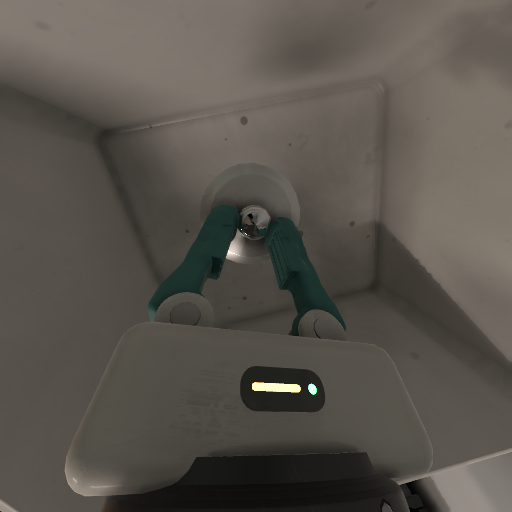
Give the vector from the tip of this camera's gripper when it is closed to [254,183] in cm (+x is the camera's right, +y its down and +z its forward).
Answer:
(0.1, -2.7, 0.1)

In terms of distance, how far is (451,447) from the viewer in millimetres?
236

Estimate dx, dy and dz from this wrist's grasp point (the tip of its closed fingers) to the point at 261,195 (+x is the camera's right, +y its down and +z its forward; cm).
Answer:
(0.6, -2.0, 0.4)

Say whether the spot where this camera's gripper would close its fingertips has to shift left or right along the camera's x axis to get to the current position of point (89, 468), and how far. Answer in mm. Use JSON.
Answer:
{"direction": "left", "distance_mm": 23}

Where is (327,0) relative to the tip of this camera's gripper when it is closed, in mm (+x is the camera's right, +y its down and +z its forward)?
(64, -202, 49)

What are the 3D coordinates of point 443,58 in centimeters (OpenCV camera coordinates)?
(24.9, -26.2, 26.3)

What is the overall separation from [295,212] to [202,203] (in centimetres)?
6.1

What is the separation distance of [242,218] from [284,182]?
4.0 cm

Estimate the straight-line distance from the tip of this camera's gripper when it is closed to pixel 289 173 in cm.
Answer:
30.7

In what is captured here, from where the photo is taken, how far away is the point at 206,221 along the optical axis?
0.101 m

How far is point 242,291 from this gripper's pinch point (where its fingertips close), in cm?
35.9

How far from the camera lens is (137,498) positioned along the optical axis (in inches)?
1.21

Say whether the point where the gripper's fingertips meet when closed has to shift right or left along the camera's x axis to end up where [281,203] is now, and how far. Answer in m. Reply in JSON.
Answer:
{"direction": "right", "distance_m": 0.019}

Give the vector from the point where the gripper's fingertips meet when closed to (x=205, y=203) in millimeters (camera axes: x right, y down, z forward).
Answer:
(-30, -15, 3)

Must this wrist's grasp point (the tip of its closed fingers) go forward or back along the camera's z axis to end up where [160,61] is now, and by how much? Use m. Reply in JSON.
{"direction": "forward", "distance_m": 0.078}

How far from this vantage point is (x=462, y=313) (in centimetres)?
31.8

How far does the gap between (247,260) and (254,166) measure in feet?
0.203

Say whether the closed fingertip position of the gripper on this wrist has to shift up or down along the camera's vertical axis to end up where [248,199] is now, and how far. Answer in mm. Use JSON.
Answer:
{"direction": "up", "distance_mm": 18}

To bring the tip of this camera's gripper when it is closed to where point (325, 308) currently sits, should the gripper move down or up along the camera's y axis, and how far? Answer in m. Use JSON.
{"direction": "down", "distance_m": 0.040}

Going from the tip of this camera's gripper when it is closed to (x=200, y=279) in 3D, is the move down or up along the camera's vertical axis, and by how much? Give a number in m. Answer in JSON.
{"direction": "down", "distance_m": 0.027}
